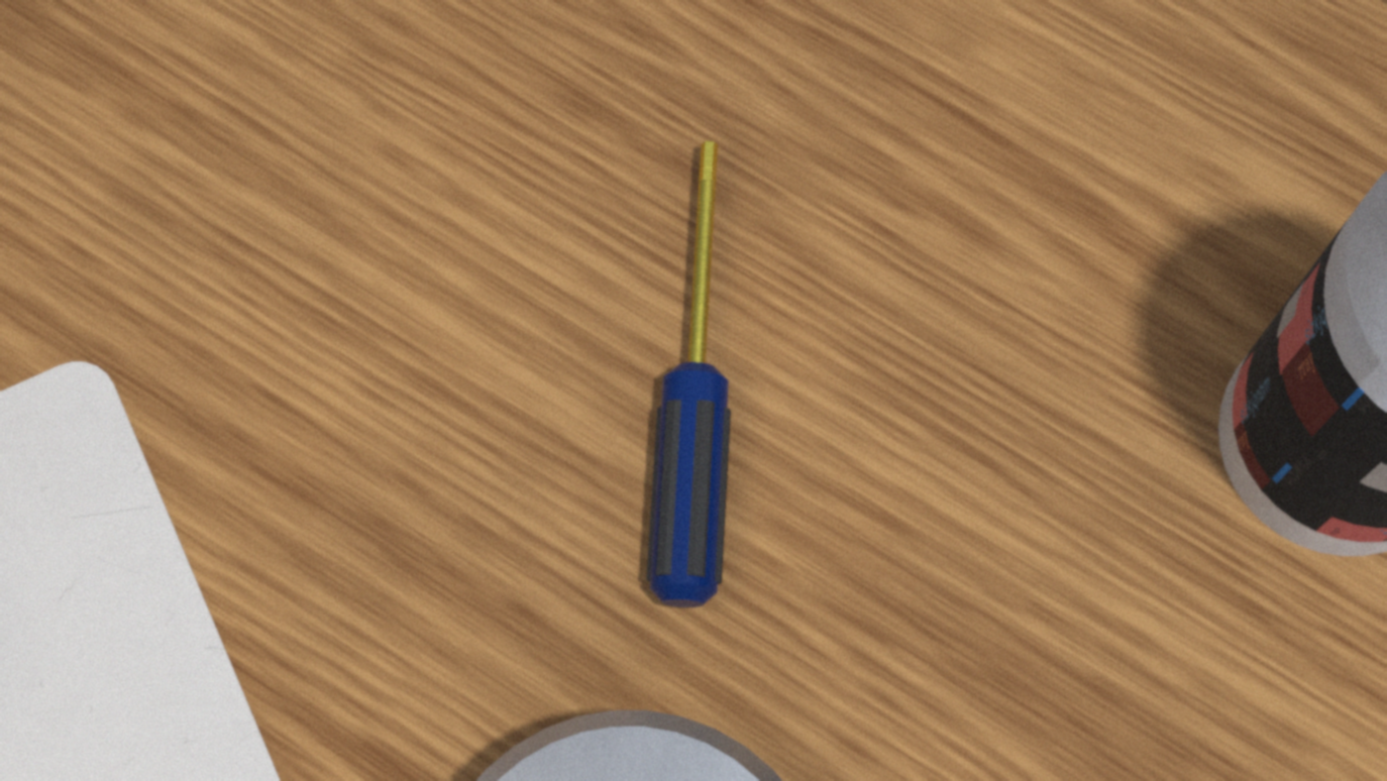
Operator: What is the depth value of the point at column 395, row 112?
Robot: 0.541 m
Operator: How far apart are the point at column 693, row 494 and the screwdriver at column 692, row 444 in real space, point to point?
Robot: 0.012 m
Operator: Kindly provide the distance between the point at column 395, row 112 and the point at column 1353, row 478.
Robot: 0.242 m
Operator: Please report the distance between the lens and the point at column 717, row 537.
Robot: 0.498 m
Operator: Along the viewing direction, how far away is the screwdriver at column 692, row 444?
Robot: 0.499 m
Operator: From this vantage point, how far off is the point at column 921, row 353?
Robot: 0.521 m
Operator: Please tell me the depth of the point at column 1250, row 462 as seen from the camera.
Robot: 0.492 m
